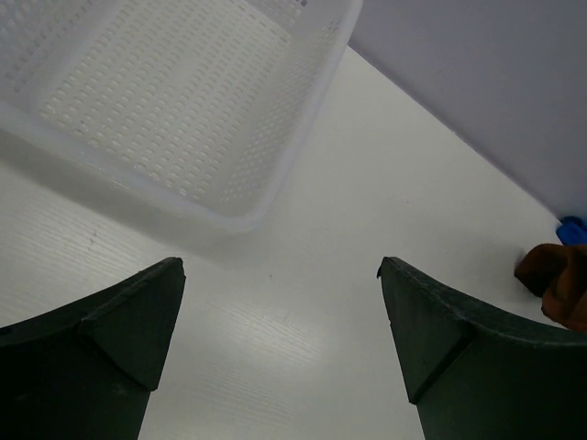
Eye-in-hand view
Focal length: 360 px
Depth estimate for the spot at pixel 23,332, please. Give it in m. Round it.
0.07m
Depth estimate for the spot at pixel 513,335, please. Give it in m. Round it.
0.07m
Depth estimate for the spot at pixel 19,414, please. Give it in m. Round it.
0.06m
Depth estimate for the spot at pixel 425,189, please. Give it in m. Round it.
0.54m
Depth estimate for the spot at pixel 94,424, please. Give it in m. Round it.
0.08m
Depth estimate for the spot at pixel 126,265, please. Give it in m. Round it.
0.34m
